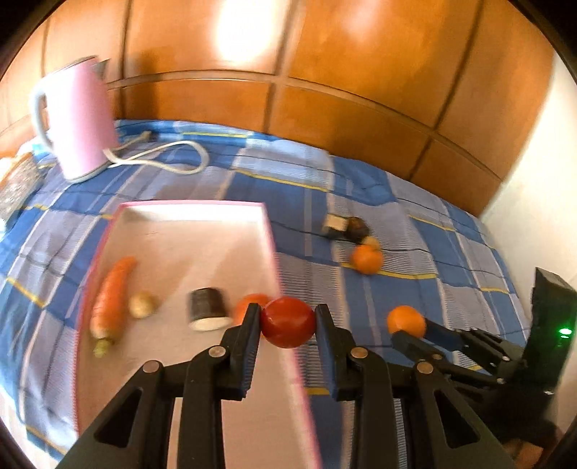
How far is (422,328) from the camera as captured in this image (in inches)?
6.54

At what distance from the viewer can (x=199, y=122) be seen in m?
0.41

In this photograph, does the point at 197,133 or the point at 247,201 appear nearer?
the point at 247,201

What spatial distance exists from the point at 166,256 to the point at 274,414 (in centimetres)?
19.4

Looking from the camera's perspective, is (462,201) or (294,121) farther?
(462,201)

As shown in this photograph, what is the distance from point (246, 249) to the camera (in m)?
0.25

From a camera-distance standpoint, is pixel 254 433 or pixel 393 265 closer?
pixel 254 433

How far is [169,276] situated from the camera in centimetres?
20.8

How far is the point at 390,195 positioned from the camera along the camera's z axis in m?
0.38

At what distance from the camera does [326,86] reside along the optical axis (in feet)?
1.17

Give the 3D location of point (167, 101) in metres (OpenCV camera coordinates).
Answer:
(-0.268, -0.337, 0.363)

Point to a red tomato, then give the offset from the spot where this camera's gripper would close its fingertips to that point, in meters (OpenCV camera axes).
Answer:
[287, 322], offset (0.001, 0.001, -0.023)

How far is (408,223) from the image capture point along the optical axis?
1.127ft

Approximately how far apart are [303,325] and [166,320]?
0.14 metres

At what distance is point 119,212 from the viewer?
0.698 ft

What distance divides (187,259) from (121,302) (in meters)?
0.09

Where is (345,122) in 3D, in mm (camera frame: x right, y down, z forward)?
(131, -284, 416)

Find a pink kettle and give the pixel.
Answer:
(81,119)

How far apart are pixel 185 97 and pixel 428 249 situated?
1.877 feet
